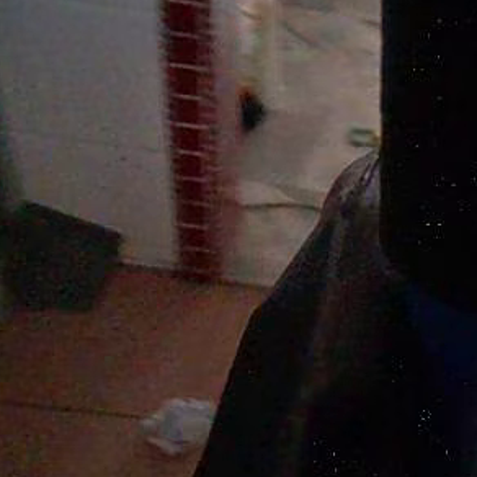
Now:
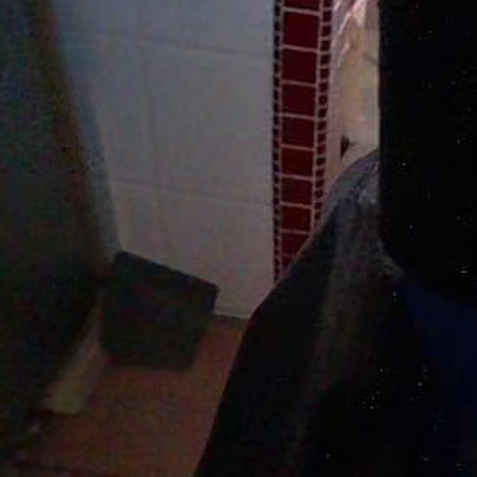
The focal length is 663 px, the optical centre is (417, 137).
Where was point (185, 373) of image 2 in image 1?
[87, 314]
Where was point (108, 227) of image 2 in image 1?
[12, 178]
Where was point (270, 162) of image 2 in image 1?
[162, 111]
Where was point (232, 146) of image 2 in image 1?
[126, 96]
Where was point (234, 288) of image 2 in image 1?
[133, 233]
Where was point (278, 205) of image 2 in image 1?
[174, 153]
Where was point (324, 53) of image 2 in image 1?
[204, 5]
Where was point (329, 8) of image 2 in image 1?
out of view
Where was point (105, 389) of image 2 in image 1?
[7, 329]
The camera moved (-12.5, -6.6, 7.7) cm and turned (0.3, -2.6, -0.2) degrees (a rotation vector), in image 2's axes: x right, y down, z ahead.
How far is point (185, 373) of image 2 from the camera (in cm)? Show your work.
Same point in image 1: (87, 314)
Lens distortion: small
Corrected for the turn = (87, 314) rotated by (-0.3, 2.6, 0.2) degrees = (123, 313)
Shift in x = 123 - 185 = -62 px
Pixels from centre = 123 - 417 = -294 px
Depth = (focal length * move right - pixels from centre * move ahead) / shift = (663 * (-12.5) - (-294) * 7.7) / (-62) = (-8287.5 - (-2263.8)) / (-62) = -6023.7 / (-62) = 97.2 cm
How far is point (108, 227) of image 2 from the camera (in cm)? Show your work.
Same point in image 1: (12, 178)
Lens distortion: small
Corrected for the turn = (12, 178) rotated by (-0.3, 2.6, 0.2) degrees = (52, 179)
Shift in x = 52 - 108 = -56 px
Pixels from centre = 52 - 417 = -365 px
Depth = (focal length * move right - pixels from centre * move ahead) / shift = (663 * (-12.5) - (-365) * 7.7) / (-56) = (-8287.5 - (-2810.5)) / (-56) = -5477 / (-56) = 97.8 cm
